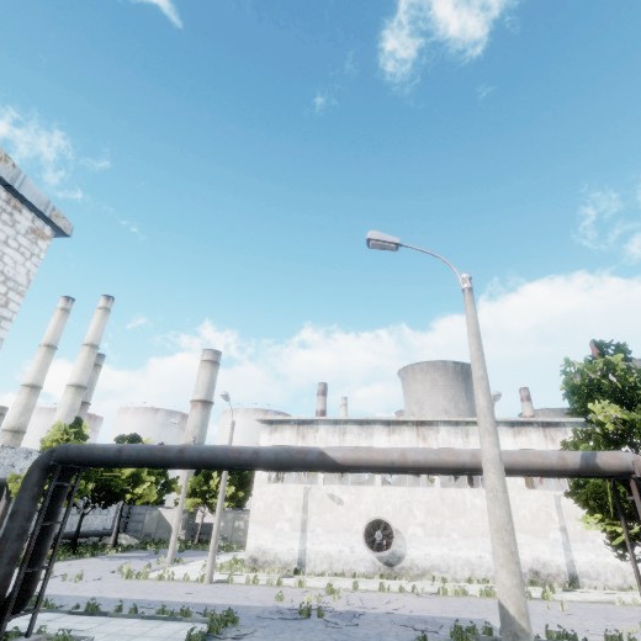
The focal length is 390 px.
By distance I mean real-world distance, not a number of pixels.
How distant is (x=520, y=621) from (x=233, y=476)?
48.8m

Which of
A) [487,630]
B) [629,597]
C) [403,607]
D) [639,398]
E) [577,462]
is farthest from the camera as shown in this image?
[629,597]

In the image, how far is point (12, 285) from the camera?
36.2 ft

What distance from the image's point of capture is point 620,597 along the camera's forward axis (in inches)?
883

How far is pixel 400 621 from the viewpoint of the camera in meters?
16.4

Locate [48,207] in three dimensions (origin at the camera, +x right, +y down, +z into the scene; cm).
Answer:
(-780, -329, 1171)

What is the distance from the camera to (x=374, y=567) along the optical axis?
87.1 feet

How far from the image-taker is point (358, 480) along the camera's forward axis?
54567 mm

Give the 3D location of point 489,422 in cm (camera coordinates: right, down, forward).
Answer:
(341, 202, 783)

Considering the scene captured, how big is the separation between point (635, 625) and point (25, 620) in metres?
23.9

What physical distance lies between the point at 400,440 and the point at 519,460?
19.9m

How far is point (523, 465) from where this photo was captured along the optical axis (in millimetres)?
10234

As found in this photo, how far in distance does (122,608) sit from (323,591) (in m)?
10.3

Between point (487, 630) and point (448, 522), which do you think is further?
point (448, 522)

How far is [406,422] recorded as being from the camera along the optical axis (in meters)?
29.9

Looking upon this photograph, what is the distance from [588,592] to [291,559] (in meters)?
18.2

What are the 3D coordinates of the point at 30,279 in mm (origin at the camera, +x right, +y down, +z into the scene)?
(-8099, -1195, 11551)

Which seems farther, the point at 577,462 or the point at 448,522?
the point at 448,522

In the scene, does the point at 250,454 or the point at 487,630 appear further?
the point at 487,630

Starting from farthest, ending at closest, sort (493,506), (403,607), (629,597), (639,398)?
(629,597) > (403,607) > (639,398) > (493,506)

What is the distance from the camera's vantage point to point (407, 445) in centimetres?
2924

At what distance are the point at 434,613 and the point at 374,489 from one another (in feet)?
34.5

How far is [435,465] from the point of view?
34.8ft
